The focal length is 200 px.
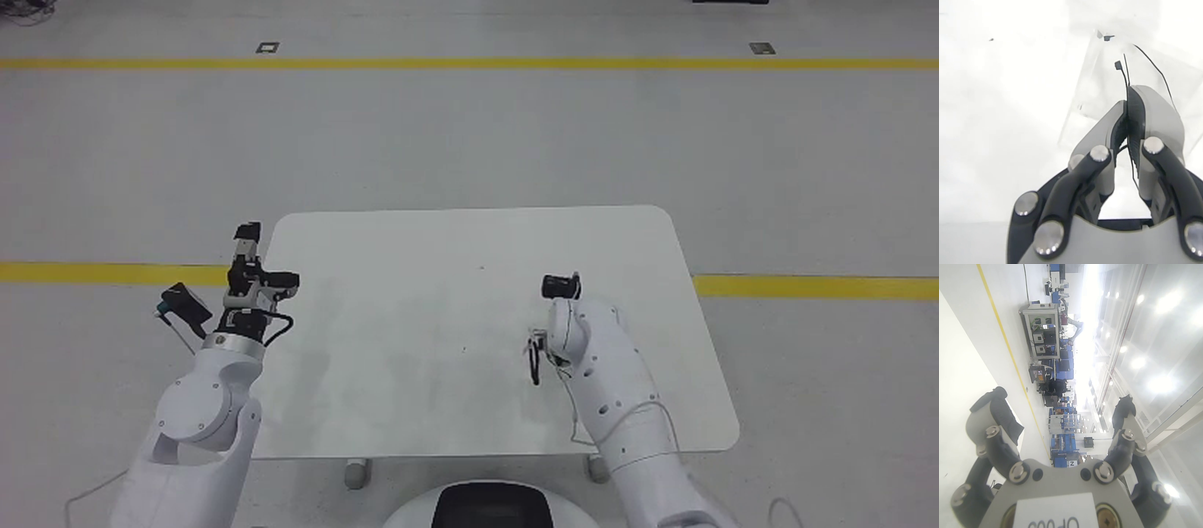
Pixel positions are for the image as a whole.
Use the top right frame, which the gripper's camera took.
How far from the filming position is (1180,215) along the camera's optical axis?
62 millimetres

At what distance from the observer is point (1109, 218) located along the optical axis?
0.269 meters

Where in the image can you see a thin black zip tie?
(1119, 66)

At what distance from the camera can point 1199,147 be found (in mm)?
172

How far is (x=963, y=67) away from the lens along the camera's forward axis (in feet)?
0.648

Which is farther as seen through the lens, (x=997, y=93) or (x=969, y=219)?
(x=969, y=219)

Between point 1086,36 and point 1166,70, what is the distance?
2.69 inches

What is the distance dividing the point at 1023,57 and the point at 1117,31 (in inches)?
3.19

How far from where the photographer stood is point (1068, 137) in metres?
0.211

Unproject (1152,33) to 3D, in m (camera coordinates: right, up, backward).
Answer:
(0.058, 0.072, -0.128)

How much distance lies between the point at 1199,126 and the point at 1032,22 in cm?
16.6

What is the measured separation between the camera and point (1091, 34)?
0.471 feet

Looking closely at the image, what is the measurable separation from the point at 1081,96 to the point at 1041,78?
0.038 meters

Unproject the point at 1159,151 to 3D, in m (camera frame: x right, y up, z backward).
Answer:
(0.038, -0.009, -0.081)

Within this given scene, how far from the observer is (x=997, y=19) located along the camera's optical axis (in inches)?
6.32

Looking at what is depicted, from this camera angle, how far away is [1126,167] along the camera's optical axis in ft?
0.696

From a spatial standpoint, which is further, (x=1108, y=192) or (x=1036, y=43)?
(x=1036, y=43)

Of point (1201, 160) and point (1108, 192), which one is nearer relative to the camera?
point (1108, 192)
